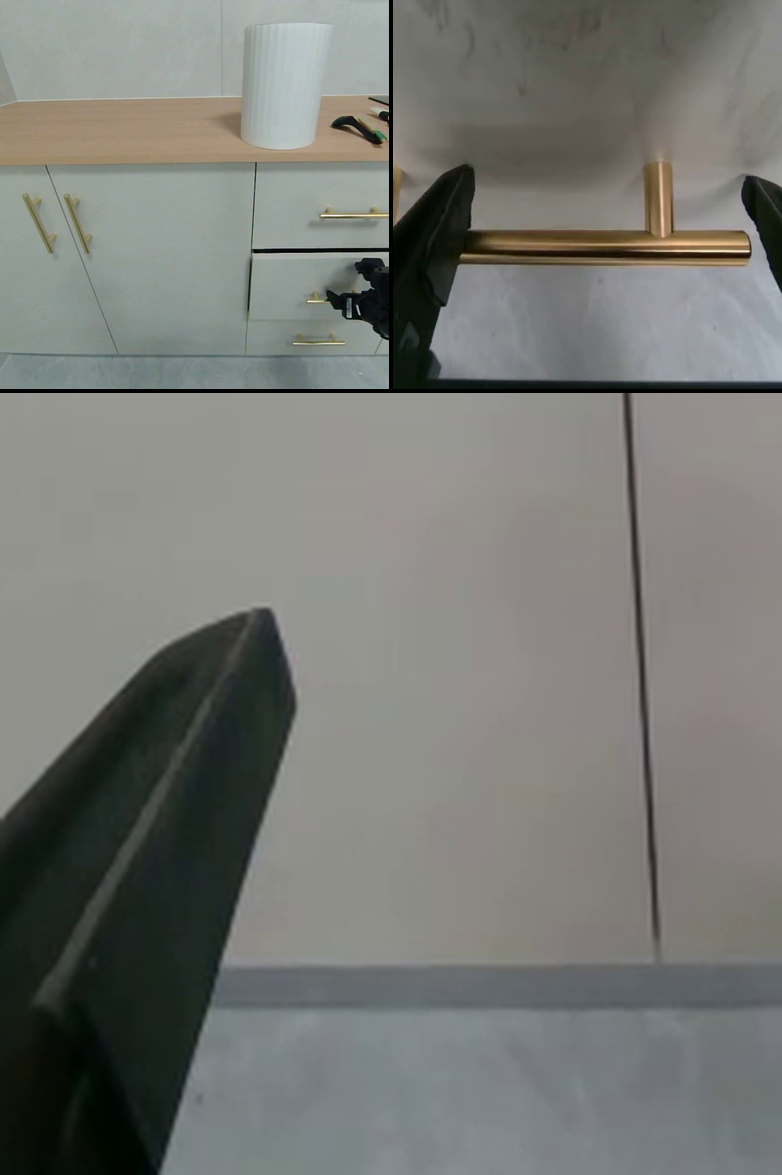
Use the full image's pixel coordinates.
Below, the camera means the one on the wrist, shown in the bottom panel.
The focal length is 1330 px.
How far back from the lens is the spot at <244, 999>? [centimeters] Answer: 88.6
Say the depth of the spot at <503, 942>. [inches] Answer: 29.5
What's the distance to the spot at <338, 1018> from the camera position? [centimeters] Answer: 87.4
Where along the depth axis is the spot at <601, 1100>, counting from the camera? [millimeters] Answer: 802
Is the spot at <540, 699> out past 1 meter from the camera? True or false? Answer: False.
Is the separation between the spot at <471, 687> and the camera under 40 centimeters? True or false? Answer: False.
